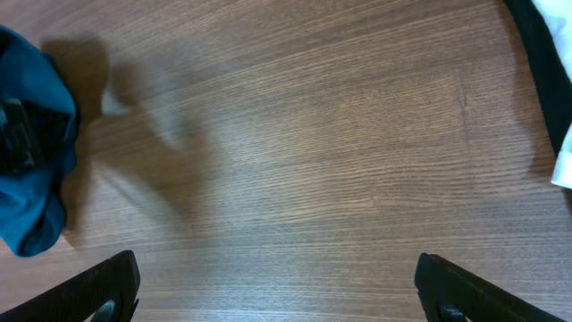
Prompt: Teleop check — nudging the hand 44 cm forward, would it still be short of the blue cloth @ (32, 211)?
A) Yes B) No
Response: B

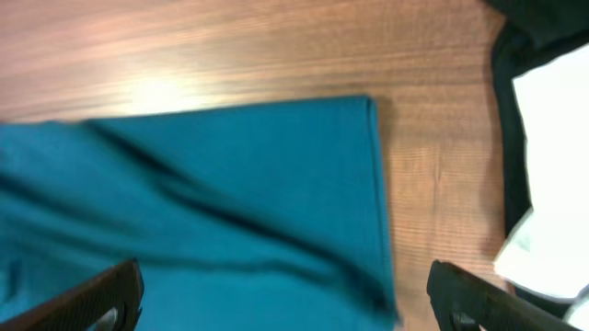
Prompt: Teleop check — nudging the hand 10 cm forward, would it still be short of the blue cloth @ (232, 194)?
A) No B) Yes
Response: B

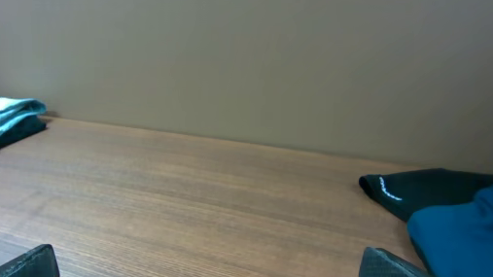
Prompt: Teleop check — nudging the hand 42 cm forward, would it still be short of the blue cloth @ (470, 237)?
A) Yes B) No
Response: B

